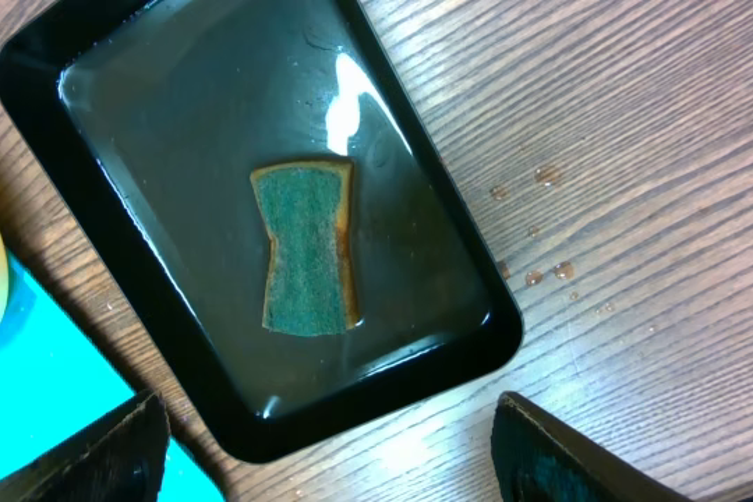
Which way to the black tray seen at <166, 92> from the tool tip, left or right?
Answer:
Left
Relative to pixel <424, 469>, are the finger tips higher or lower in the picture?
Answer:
Higher
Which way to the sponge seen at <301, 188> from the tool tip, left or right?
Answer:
Left
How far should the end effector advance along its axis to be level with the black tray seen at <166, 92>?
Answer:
20.3cm
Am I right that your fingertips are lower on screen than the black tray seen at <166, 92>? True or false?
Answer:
True
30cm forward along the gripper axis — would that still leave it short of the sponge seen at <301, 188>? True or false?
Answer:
False
